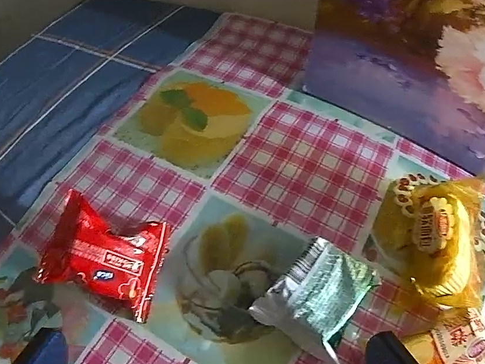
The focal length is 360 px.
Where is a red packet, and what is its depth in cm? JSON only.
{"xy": [118, 266], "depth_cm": 22.8}
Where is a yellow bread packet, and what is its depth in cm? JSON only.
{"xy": [457, 350], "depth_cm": 17.5}
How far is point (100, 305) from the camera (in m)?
0.249
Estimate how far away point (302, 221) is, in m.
0.266
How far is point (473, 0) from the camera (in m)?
0.181
